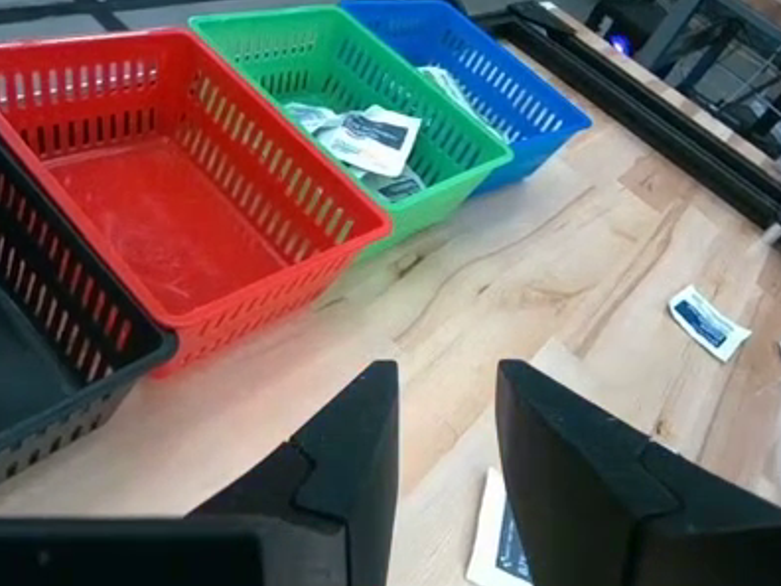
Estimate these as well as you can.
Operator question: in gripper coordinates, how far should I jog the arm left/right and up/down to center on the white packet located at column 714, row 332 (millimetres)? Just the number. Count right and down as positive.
(199, 117)
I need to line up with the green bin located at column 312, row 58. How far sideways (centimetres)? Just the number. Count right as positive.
-6.1
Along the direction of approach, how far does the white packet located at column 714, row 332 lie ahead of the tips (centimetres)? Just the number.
28.4
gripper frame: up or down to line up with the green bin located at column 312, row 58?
up
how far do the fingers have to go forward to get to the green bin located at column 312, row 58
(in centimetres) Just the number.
32.5
